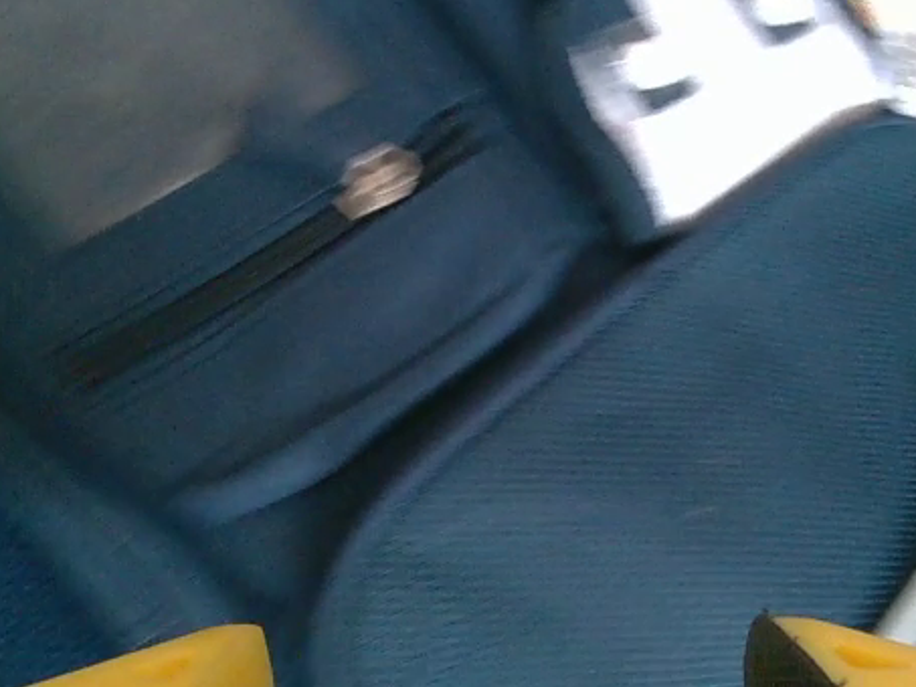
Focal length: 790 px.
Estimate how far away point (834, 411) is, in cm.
19.9
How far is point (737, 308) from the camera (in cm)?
19.8
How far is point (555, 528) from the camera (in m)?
0.167
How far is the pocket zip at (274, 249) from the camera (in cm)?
17.8
